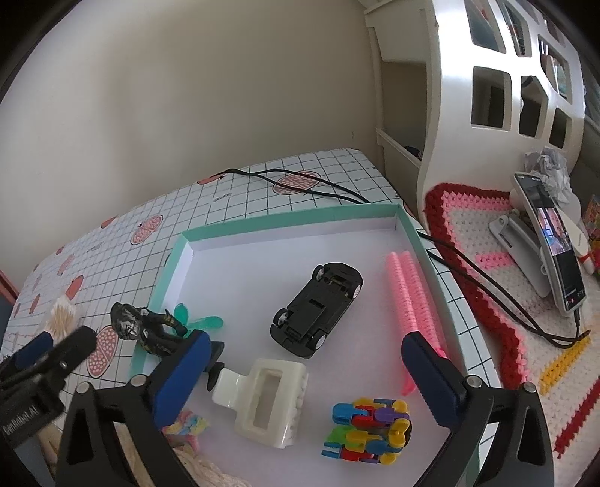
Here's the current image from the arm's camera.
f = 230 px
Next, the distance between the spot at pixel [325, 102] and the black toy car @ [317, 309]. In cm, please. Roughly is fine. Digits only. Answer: 42
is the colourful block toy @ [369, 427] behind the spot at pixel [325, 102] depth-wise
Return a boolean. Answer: false
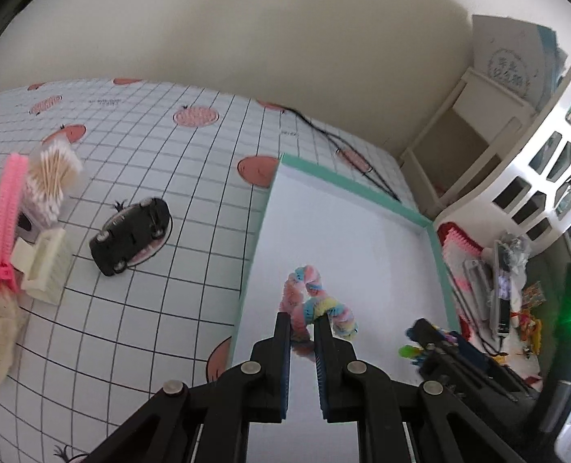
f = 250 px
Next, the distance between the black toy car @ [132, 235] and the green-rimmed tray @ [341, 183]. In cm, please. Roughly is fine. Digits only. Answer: 23
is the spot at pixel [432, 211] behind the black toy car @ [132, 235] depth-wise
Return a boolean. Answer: true
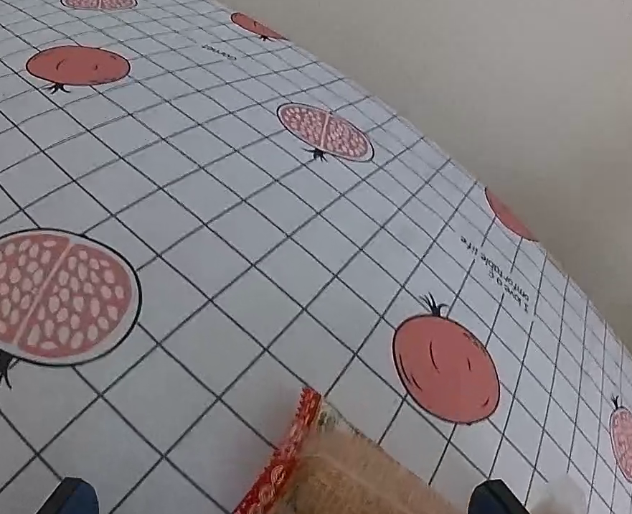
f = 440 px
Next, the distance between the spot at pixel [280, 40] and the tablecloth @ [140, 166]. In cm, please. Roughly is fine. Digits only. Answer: 25
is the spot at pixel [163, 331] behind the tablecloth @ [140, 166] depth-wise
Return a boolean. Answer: false
